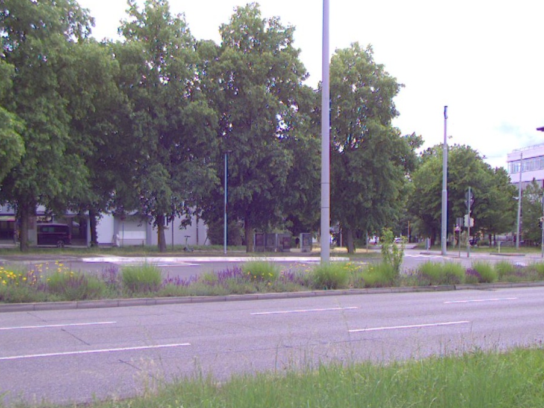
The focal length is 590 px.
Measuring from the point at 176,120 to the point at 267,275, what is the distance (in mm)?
20178

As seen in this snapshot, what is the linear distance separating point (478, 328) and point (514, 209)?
60232 millimetres

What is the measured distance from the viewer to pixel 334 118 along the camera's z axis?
135ft

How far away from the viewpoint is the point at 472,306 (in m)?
13.7

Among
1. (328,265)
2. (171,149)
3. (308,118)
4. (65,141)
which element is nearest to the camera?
(328,265)

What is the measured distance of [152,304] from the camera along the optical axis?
13607 millimetres

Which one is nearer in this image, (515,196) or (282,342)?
(282,342)

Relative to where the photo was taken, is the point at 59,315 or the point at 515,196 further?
the point at 515,196

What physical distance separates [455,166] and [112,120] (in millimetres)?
47820

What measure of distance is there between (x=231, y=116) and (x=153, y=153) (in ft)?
18.2

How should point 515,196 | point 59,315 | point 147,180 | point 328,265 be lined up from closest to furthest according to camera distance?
point 59,315 → point 328,265 → point 147,180 → point 515,196

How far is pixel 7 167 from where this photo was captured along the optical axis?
27.8 metres

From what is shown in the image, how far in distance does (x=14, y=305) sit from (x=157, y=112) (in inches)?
860

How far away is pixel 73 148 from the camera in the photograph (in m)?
31.7

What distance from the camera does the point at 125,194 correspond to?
34981mm

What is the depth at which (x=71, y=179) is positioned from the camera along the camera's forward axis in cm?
2994

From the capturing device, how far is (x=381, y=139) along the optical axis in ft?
127

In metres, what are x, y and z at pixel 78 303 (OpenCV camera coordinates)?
(-4.59, 2.26, 13.66)

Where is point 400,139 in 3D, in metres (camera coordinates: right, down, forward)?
(8.09, -3.91, 38.76)

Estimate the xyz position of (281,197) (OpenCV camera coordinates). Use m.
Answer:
(0.51, -0.40, 38.48)

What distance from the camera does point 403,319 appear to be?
1115 centimetres

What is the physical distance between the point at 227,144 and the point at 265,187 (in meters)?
3.55

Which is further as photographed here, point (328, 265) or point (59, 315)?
point (328, 265)
